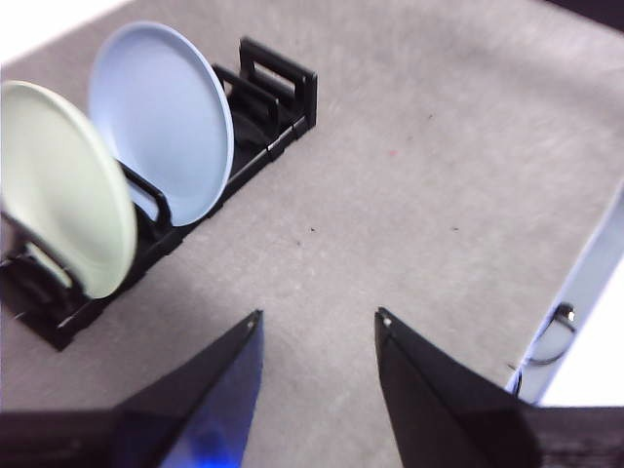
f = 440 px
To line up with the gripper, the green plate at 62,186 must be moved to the right in this image.
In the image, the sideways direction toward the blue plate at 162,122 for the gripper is left.
